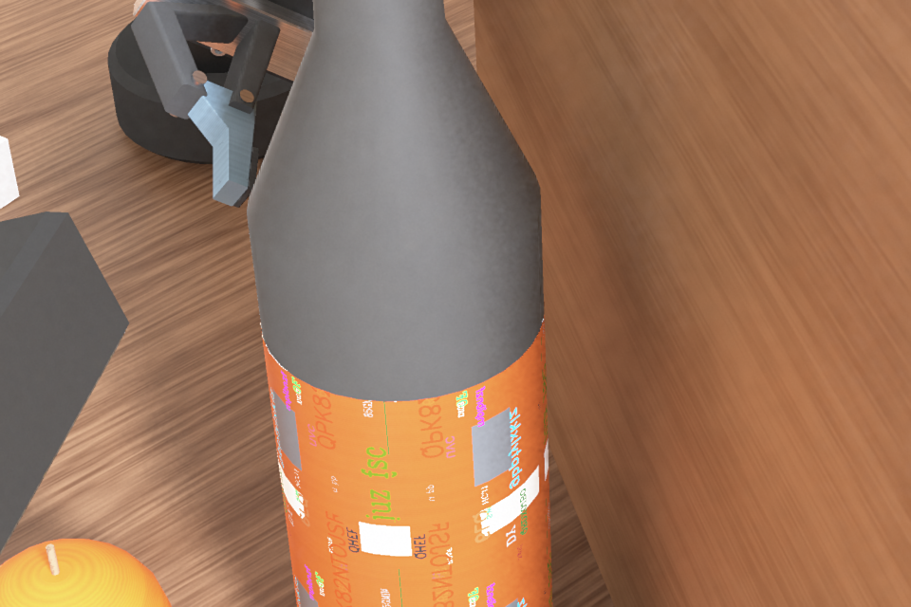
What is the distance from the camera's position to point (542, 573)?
0.605 meters

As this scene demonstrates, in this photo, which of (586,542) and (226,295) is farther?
(226,295)

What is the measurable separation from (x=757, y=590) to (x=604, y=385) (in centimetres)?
14.0

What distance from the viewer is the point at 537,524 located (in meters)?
0.590

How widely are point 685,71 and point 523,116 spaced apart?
7.89 inches

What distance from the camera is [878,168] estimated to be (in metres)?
0.383

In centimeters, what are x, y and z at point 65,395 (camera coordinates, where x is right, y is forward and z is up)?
(-5.6, 30.6, -1.3)

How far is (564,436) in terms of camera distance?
0.719 meters

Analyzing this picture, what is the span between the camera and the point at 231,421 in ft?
2.521

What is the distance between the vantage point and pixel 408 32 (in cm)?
50.0

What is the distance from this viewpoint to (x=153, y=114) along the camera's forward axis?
2.940 feet

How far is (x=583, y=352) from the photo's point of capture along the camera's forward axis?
66.4 cm

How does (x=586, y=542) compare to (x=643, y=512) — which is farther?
(x=586, y=542)

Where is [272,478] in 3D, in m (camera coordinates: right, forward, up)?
(-0.064, 0.742, -0.061)

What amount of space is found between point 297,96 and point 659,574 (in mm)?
188

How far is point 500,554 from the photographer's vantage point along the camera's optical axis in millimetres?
580

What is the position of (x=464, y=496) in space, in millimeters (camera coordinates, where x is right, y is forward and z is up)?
(2, 560, -51)

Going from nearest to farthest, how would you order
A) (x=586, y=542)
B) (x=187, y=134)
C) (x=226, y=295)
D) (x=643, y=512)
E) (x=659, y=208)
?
(x=659, y=208) → (x=643, y=512) → (x=586, y=542) → (x=226, y=295) → (x=187, y=134)

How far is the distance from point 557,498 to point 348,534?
17.0 centimetres

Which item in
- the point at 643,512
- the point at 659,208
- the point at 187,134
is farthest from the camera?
the point at 187,134

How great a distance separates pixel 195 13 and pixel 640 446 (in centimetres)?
18.1

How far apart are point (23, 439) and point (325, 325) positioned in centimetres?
23.5
